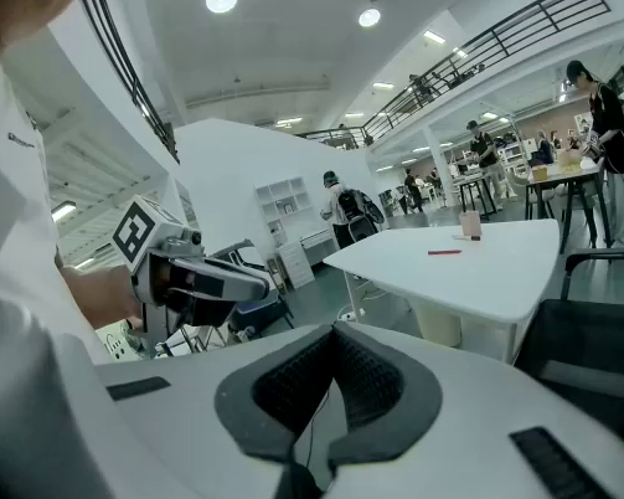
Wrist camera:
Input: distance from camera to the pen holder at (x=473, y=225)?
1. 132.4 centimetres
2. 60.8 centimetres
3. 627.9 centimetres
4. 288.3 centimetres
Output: 2. 60.8 centimetres
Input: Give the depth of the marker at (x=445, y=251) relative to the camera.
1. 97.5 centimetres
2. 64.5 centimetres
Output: 2. 64.5 centimetres
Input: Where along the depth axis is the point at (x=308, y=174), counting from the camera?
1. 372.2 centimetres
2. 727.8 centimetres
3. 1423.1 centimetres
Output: 1. 372.2 centimetres
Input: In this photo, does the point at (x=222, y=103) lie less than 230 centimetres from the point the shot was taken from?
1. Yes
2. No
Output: 2. No
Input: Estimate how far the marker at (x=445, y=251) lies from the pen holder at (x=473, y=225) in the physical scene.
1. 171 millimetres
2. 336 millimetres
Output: 1. 171 millimetres
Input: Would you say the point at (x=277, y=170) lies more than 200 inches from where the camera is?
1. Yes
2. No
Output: 2. No
